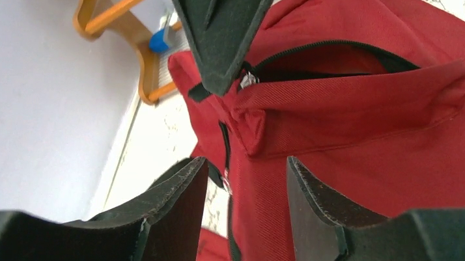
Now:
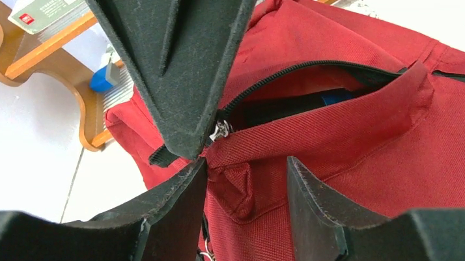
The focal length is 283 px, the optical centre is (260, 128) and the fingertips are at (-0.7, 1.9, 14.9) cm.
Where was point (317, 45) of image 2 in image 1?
[361, 27]
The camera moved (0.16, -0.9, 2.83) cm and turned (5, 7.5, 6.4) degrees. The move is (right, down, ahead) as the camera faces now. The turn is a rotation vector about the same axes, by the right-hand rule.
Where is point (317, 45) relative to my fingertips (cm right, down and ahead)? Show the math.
Match in image 1: (361, 27)
Lens distortion: small
With the camera's turn undone = (361, 27) rotated by (-5, -7.5, -6.4) degrees = (309, 49)
Disparity in x = 309 - 317 = -8 px, too small to triangulate
Estimated depth ~ 26.8 cm
Right of the camera = (x - centre x) * depth / focal length = (317 - 260) * 26.8 / 283 = 5.4 cm
Down from the camera = (y - centre y) * depth / focal length = (45 - 128) * 26.8 / 283 = -7.9 cm
Offset = (right, down, depth) - fingertips = (5.4, -7.9, 26.8) - (-0.7, 1.9, 14.9) = (6.1, -9.8, 11.9) cm
Between the fingers? no
